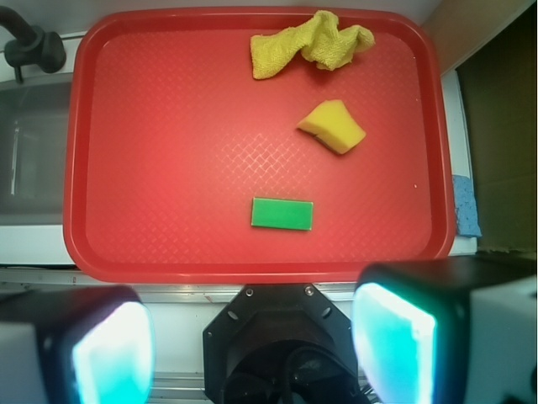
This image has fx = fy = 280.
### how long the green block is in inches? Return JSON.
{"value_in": 2.5}

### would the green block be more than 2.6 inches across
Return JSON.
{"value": false}

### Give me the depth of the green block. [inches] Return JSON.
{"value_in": 11.2}

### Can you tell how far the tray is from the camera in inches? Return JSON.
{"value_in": 11.7}

